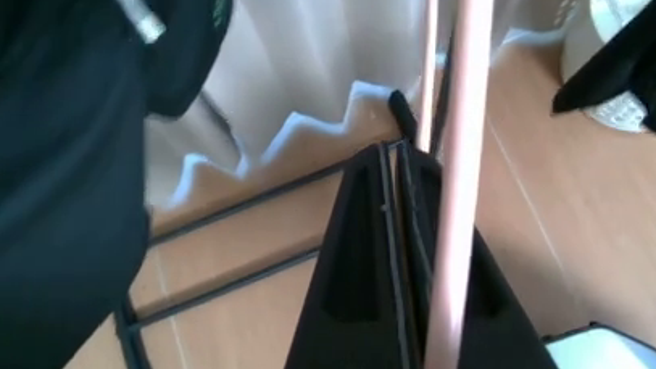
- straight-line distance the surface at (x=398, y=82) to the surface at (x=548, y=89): 37 cm
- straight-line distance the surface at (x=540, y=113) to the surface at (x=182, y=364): 100 cm
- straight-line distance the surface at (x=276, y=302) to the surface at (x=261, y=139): 37 cm
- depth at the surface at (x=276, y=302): 118 cm
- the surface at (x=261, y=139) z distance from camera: 120 cm
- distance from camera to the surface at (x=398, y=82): 120 cm
